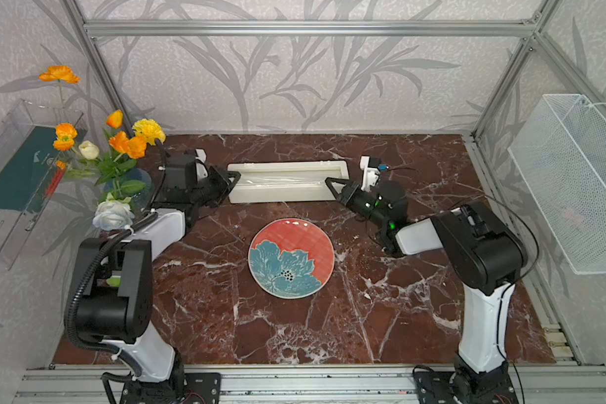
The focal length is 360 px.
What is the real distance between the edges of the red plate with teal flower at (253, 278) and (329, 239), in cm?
21.7
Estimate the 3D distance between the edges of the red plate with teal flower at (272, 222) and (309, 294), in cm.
20.8
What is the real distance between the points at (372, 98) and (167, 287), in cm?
81.7
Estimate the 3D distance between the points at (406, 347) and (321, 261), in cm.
26.8
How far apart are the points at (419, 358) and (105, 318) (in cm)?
65.7
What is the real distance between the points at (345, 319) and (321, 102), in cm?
65.5
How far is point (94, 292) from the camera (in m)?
0.48
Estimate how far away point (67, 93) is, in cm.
94.0
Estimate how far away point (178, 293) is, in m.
0.89
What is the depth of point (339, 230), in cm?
100.1
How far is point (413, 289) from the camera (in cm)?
89.7
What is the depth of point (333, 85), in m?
1.13
